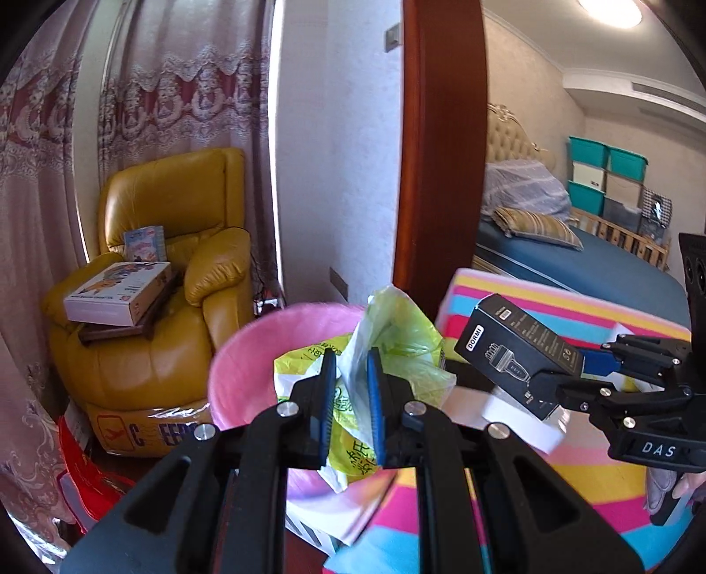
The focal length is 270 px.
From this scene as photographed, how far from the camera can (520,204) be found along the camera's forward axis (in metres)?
1.590

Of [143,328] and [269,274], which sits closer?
[143,328]

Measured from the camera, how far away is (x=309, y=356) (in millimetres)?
150

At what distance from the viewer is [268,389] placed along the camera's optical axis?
339 mm

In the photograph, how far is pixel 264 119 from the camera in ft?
3.993

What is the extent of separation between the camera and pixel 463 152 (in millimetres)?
626

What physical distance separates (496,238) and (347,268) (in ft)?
2.827

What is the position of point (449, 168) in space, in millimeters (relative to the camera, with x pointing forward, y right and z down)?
(632, 255, -321)

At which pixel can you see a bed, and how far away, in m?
[574, 261], 1.057 m

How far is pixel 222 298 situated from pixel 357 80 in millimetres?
900

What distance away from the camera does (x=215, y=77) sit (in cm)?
103.3

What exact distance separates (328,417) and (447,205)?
2.330ft

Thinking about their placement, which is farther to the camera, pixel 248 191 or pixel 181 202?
pixel 248 191

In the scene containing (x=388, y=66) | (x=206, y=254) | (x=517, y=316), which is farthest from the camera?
(x=206, y=254)

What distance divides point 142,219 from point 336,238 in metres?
0.975

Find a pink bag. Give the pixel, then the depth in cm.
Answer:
(260,353), 33.5 cm

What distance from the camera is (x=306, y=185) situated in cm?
134.6

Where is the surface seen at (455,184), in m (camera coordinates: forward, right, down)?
(0.661, 0.279, -0.288)

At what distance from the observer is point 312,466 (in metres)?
0.066

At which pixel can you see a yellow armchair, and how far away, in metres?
(168, 265), 0.878 metres
